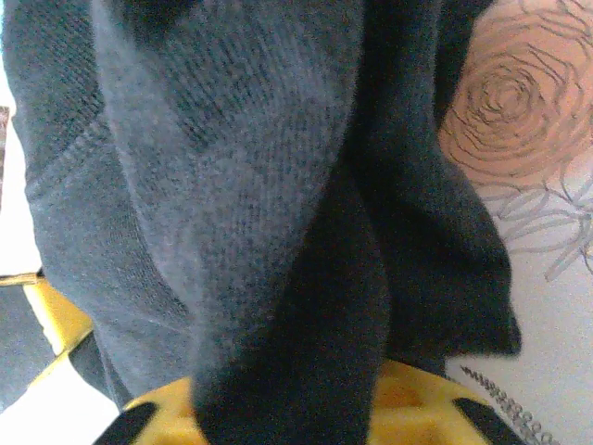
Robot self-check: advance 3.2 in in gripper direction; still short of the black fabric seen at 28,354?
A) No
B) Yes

A) No

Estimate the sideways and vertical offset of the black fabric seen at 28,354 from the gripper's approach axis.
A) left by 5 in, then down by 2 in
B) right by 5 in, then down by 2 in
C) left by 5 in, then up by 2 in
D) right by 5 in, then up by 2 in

A) left by 5 in, then down by 2 in

